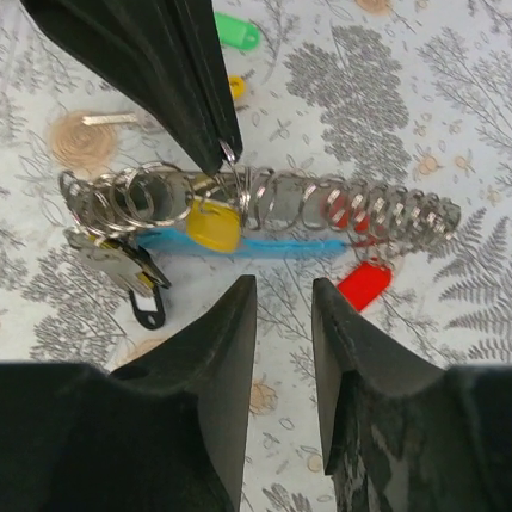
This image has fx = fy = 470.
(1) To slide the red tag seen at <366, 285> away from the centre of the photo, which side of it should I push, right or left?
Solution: left
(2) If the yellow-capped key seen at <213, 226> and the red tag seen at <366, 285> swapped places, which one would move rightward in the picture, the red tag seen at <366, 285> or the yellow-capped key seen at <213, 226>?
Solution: the yellow-capped key
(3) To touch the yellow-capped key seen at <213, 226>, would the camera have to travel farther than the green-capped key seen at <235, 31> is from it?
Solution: no
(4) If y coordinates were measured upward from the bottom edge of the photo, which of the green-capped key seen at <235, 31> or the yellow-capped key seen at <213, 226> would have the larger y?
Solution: the green-capped key
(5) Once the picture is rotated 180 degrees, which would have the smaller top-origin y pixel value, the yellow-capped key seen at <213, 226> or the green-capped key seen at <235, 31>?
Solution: the yellow-capped key
